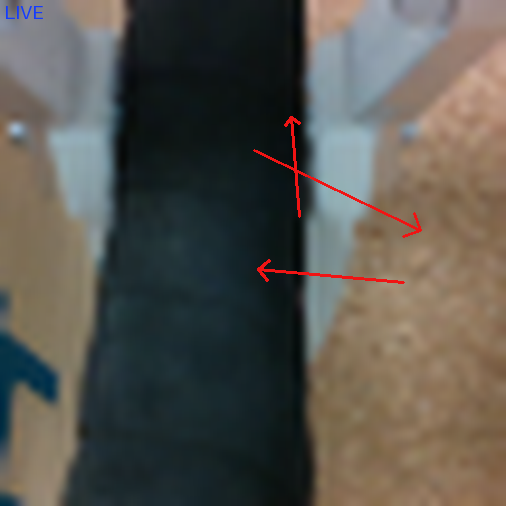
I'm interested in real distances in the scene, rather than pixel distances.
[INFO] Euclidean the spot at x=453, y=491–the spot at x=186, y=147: 15.1 cm
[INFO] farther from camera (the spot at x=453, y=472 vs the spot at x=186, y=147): the spot at x=453, y=472
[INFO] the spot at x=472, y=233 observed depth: 29.3 cm
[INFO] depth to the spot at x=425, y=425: 27.0 cm
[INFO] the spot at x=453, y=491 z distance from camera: 25.8 cm
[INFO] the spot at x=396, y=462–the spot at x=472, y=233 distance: 7.2 cm
